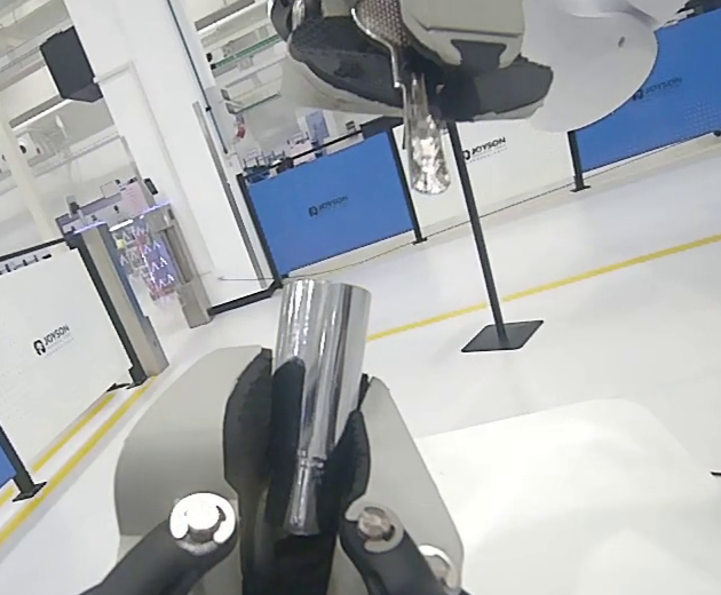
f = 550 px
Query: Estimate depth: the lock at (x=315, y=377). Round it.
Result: 11cm
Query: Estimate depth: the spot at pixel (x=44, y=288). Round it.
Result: 312cm
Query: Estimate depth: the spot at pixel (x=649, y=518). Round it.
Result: 45cm
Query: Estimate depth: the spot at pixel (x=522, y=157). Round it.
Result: 530cm
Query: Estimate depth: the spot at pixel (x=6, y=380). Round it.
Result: 258cm
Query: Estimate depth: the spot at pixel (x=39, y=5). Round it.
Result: 530cm
